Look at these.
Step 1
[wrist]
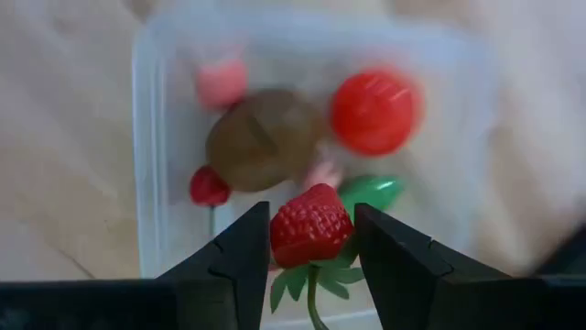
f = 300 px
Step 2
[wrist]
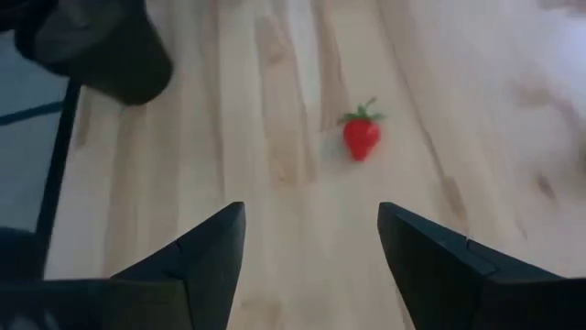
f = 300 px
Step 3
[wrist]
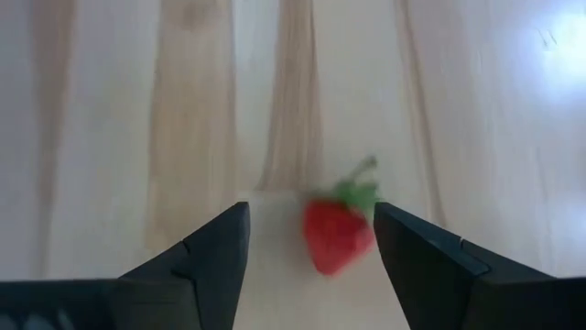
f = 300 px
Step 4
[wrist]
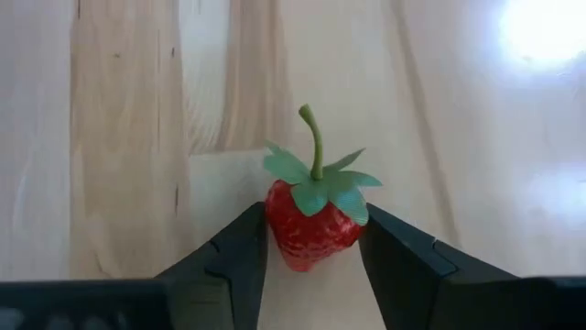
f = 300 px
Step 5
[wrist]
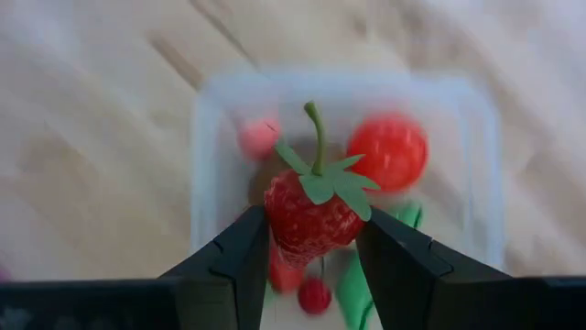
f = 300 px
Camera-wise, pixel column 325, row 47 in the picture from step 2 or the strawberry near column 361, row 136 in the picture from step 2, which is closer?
the strawberry near column 361, row 136 in the picture from step 2
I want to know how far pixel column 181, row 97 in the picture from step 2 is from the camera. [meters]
0.335 meters
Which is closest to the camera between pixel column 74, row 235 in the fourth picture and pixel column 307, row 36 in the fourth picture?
pixel column 74, row 235 in the fourth picture
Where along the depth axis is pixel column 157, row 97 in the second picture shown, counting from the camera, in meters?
0.342 meters
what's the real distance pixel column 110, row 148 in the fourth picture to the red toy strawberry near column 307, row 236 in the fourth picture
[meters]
0.085 meters
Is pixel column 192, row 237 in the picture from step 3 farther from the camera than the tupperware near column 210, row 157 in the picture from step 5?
no
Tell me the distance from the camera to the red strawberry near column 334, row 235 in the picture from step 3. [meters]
0.130 meters
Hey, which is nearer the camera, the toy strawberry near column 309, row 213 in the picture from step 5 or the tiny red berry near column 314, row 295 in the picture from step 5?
the toy strawberry
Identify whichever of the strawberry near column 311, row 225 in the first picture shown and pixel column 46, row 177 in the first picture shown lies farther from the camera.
pixel column 46, row 177 in the first picture shown
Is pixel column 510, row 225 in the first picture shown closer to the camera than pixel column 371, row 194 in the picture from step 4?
no
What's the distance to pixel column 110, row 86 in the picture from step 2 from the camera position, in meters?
0.303 meters
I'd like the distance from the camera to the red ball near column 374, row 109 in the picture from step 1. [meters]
0.169 meters
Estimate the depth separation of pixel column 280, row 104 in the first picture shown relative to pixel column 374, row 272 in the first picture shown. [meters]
0.105 meters
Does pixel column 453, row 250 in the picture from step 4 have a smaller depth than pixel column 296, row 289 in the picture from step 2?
yes
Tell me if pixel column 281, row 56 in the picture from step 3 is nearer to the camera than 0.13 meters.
no
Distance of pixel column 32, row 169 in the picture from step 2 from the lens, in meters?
0.337 meters
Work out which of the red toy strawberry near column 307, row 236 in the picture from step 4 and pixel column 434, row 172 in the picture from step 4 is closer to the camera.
the red toy strawberry near column 307, row 236 in the picture from step 4
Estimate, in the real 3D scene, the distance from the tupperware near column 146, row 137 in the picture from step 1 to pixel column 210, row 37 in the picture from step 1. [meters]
0.075 meters
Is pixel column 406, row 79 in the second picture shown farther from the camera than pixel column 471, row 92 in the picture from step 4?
yes
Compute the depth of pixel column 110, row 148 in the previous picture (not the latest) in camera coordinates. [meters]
0.116 meters
